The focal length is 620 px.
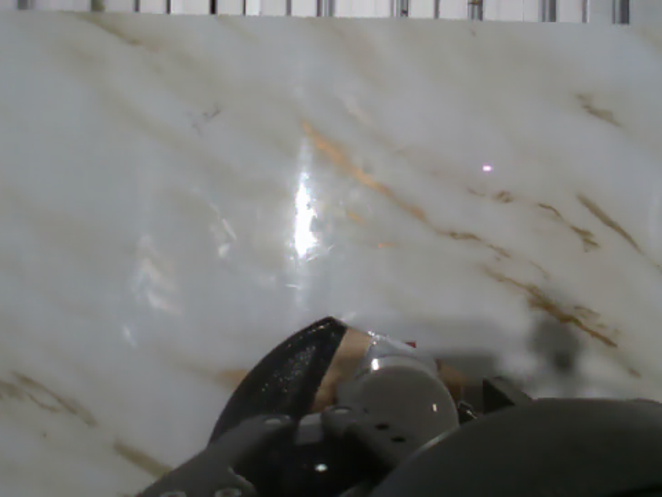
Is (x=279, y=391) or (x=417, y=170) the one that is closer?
(x=279, y=391)

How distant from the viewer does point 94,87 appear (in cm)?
37.2

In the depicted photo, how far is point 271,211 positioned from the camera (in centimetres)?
37.1

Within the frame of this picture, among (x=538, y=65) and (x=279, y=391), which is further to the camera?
(x=538, y=65)

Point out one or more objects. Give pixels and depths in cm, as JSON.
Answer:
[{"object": "bulb", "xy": [396, 405], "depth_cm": 25.0}]

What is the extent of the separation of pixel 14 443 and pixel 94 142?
18.2cm

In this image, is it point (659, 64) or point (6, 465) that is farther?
point (659, 64)

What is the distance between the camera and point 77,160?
36.9cm

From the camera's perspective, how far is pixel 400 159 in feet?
1.229

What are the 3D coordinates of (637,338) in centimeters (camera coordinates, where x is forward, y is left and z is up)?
(37.2, -18.0, -5.3)

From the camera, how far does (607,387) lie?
1.214 feet

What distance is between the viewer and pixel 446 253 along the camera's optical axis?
1.221 ft

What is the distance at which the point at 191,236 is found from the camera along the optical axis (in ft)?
1.210

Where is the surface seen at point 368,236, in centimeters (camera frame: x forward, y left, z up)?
(37.2, -2.3, 0.7)

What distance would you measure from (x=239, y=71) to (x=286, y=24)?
0.040 m

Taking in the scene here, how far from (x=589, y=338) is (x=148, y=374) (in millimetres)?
260

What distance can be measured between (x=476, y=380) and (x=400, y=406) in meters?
0.132

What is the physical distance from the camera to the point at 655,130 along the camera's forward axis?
38.0 centimetres
